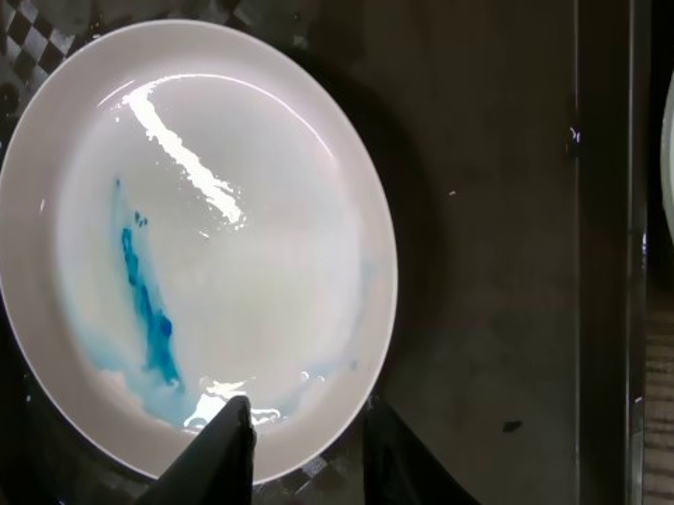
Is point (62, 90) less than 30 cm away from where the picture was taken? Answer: Yes
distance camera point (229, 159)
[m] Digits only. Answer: 0.179
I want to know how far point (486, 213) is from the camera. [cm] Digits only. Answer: 15.9
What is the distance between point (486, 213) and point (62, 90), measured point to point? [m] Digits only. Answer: 0.178
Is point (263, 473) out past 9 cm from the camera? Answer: Yes
